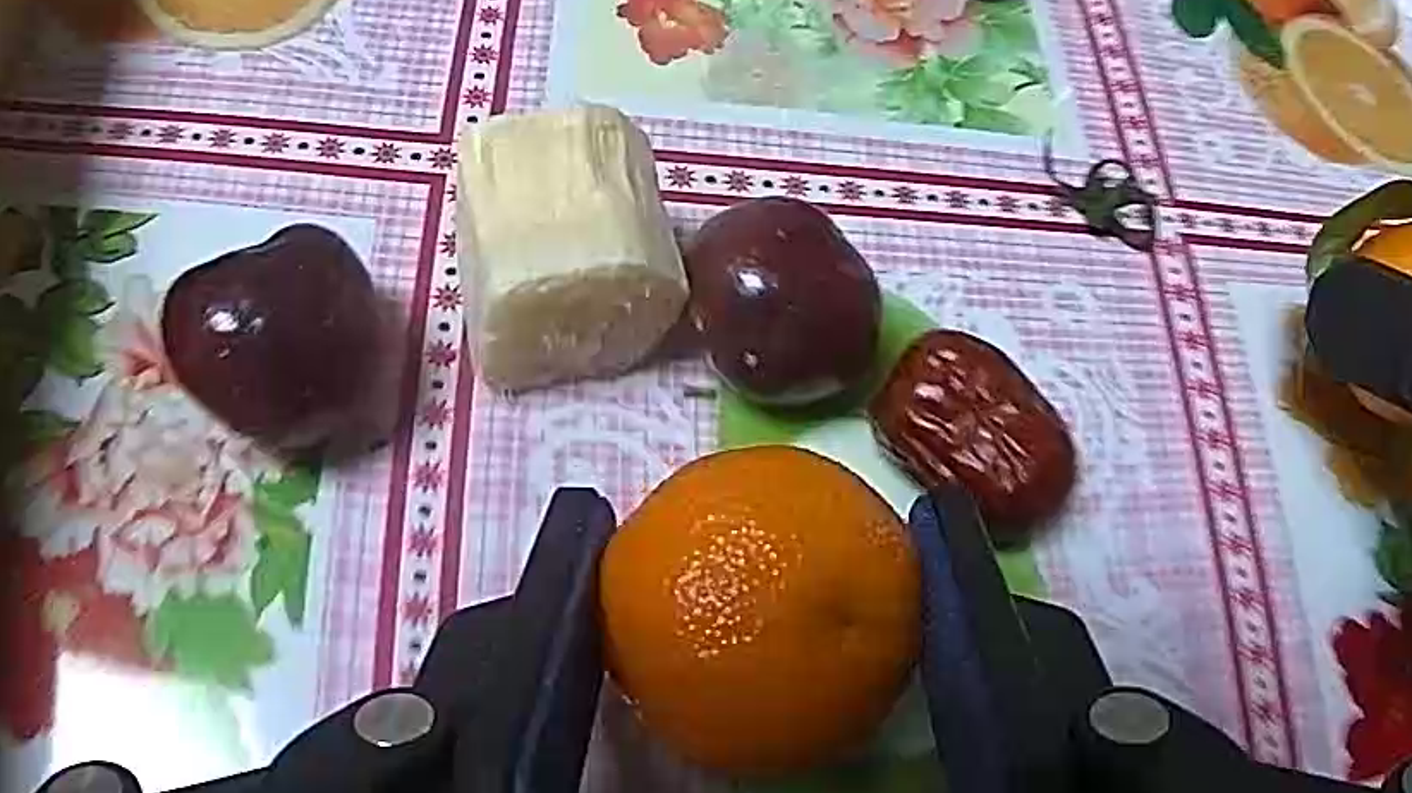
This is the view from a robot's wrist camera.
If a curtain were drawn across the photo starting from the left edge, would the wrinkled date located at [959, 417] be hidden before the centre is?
no
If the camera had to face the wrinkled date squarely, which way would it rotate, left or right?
right
